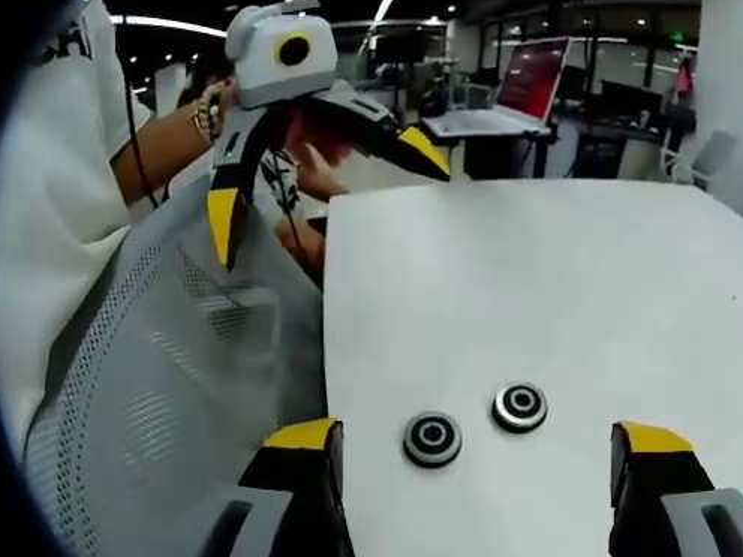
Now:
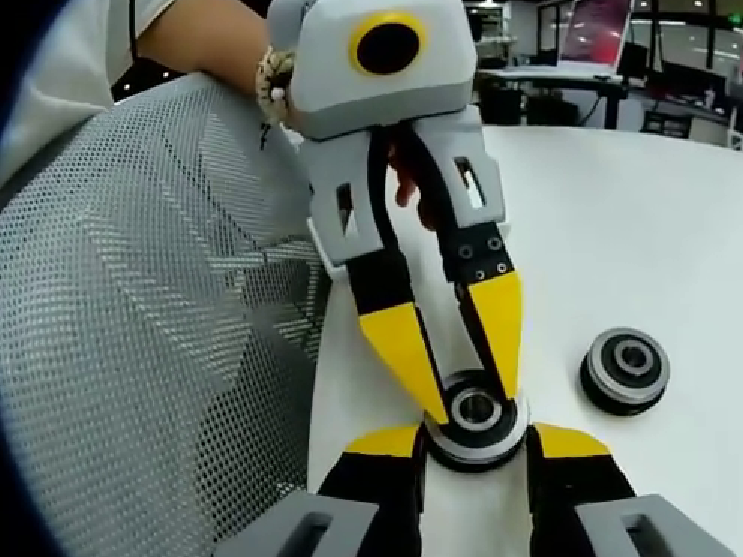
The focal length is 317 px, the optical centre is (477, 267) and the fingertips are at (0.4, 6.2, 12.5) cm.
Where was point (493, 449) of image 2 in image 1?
[444, 454]
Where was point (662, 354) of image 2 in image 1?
[542, 396]
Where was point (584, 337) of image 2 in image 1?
[495, 385]
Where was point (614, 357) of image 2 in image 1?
[510, 400]
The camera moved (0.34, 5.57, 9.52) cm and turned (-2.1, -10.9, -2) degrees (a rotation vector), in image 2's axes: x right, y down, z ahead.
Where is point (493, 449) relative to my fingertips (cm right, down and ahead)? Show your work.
In image 1: (444, 454)
Lens distortion: too large to triangulate
Depth by eye: about 10.3 cm
Right of the camera: about 0.6 cm
Down from the camera: about 6.7 cm
Offset = (right, down, depth) - fingertips = (0.6, 6.7, 10.3) - (0.4, 6.2, 12.5) = (0.2, 0.5, -2.2) cm
Between the fingers? yes
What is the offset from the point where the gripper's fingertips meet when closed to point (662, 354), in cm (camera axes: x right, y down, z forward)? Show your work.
In image 1: (542, 396)
Lens distortion: too large to triangulate
Depth by eye: about 13.2 cm
Right of the camera: about 9.1 cm
Down from the camera: about 4.2 cm
Offset = (right, down, depth) - fingertips = (9.1, 4.2, 13.2) - (0.4, 6.2, 12.5) = (8.7, -2.0, 0.7) cm
Between the fingers? no
